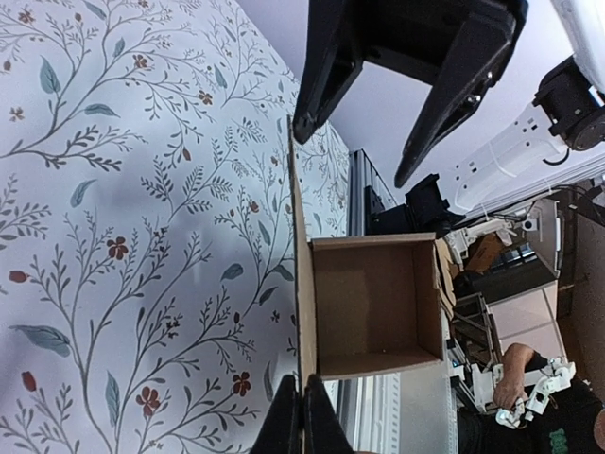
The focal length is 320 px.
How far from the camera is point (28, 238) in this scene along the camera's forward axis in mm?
121

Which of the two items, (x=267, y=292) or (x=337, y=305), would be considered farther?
(x=337, y=305)

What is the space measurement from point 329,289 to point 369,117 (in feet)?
1.475

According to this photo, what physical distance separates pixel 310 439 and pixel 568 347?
4801mm

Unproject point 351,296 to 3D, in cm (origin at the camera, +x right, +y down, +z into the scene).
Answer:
(4.6, 6.8, 28.5)

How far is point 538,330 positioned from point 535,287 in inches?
19.54

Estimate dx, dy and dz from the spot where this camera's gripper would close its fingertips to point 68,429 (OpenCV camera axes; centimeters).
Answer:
(-10.9, 4.5, 0.9)

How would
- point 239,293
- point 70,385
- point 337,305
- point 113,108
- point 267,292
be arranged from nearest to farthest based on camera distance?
1. point 70,385
2. point 113,108
3. point 239,293
4. point 267,292
5. point 337,305

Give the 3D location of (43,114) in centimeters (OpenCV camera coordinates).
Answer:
(-15.3, -6.4, 14.3)

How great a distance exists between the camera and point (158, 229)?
0.195 meters

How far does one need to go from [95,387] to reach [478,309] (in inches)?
136.68

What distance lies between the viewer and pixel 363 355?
27.1 centimetres

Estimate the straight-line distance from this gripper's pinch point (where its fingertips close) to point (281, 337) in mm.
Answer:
169

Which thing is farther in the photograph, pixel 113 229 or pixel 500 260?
pixel 500 260

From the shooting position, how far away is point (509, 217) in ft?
2.282

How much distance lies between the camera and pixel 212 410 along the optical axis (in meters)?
0.174

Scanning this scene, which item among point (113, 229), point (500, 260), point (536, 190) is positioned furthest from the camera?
point (500, 260)

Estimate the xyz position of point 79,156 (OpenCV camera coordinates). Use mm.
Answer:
(-132, -39, 160)

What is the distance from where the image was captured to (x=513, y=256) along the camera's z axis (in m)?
3.812

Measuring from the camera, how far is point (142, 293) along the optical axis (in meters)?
0.169

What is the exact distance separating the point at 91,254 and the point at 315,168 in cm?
32.8

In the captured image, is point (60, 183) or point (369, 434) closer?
point (369, 434)

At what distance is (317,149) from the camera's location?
46.5 centimetres

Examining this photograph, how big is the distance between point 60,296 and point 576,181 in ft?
3.023

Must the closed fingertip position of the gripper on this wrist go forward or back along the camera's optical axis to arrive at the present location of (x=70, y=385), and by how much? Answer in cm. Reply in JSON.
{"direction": "forward", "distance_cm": 2.1}

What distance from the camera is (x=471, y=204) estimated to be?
413 millimetres

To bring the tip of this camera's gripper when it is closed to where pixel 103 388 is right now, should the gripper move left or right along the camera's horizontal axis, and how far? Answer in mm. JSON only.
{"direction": "left", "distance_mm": 99}
